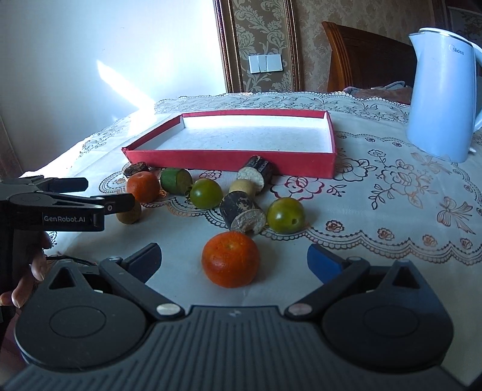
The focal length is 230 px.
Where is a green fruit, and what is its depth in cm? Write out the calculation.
Position in the image: (285, 216)
Opposite edges: (267, 215), (305, 215)
Size in the image = 305 - 267 = 38 px
Real size: about 3.3 cm
Depth = focal length * real size / size in the image = 230 * 3.3 / 38 = 20.0 cm
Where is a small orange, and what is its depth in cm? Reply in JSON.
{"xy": [230, 260], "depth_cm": 14.7}
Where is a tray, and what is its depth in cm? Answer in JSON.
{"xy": [297, 140], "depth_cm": 35.4}
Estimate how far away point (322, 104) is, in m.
0.552
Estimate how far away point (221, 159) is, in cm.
28.8
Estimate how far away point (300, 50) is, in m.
1.007
